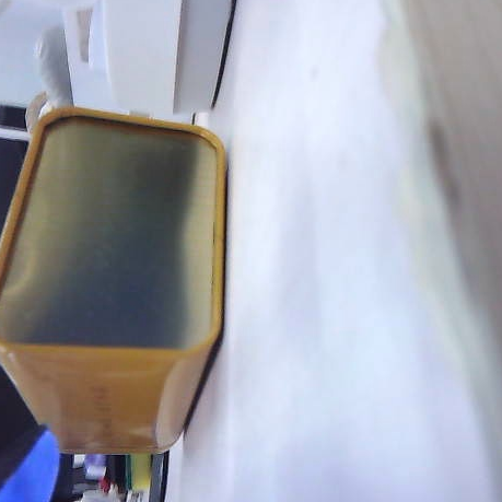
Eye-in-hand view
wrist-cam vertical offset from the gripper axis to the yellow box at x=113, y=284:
1 mm up
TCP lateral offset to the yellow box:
40 mm left
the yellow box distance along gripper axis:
44 mm
